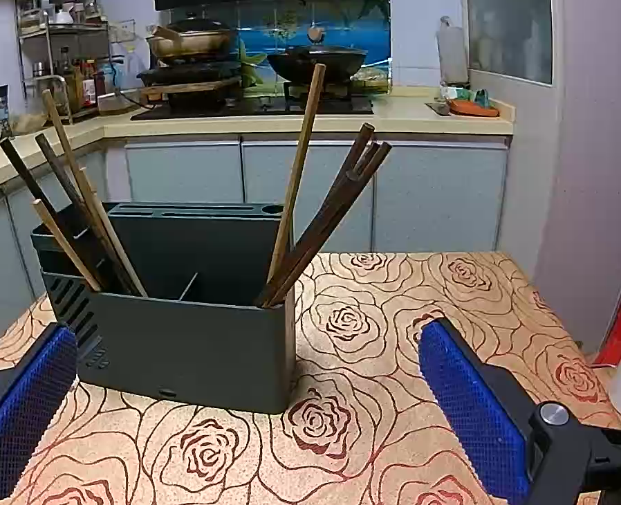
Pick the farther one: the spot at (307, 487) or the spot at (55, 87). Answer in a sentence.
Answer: Between the spot at (307, 487) and the spot at (55, 87), the one lying at greater depth is the spot at (55, 87).
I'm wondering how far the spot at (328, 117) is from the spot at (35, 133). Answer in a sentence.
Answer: Going straight from the spot at (35, 133) to the spot at (328, 117) covers 0.924 meters.
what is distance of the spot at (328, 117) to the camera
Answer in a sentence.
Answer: Seen from the camera, the spot at (328, 117) lies at a depth of 1.092 meters.
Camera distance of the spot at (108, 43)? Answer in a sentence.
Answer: The depth at the spot at (108, 43) is 1.460 meters.
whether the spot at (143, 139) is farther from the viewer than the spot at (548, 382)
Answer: yes
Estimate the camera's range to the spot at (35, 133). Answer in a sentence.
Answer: From where the picture was taken, the spot at (35, 133) is about 1.112 meters away.
